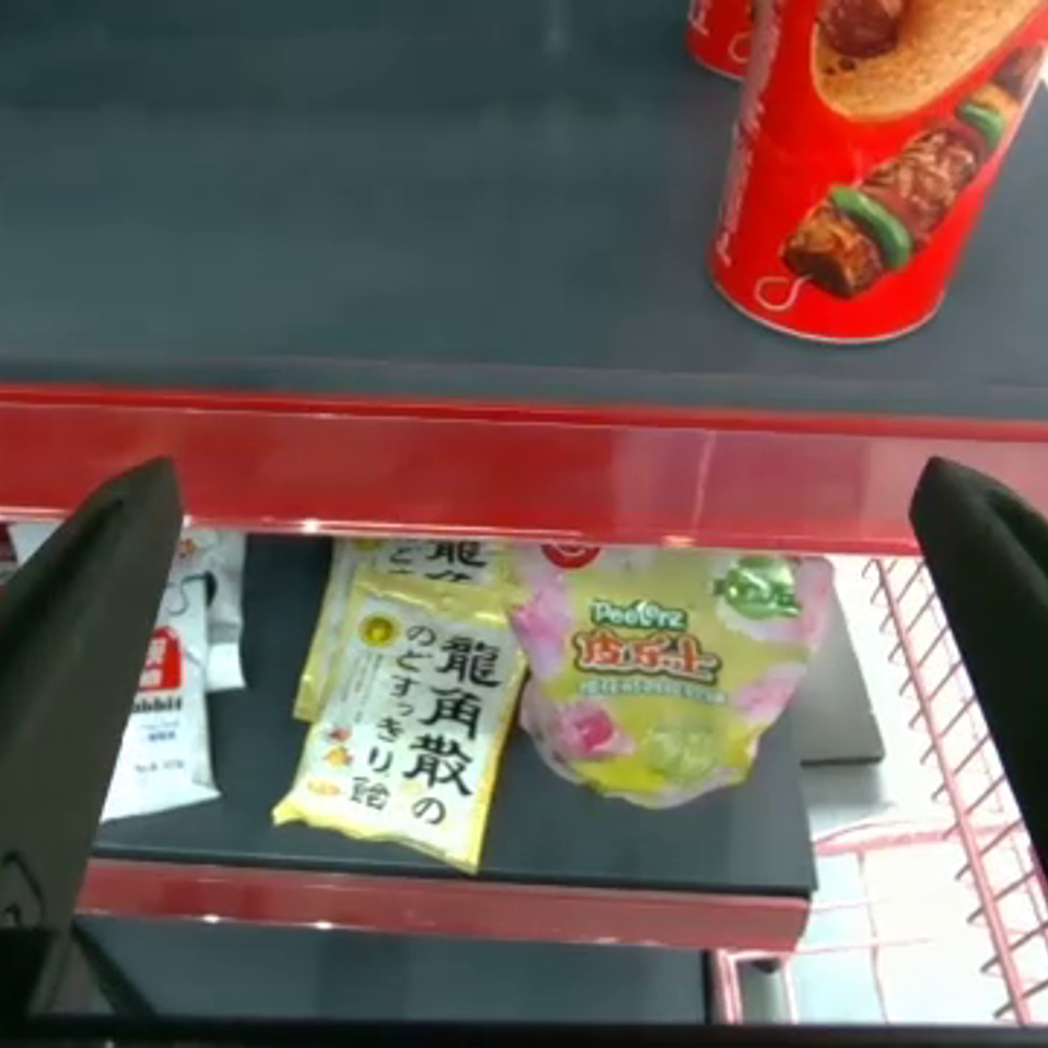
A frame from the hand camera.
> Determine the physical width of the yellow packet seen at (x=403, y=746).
I'd say 121 mm.
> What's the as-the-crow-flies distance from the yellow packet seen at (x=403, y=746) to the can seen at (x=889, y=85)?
The distance is about 487 mm.
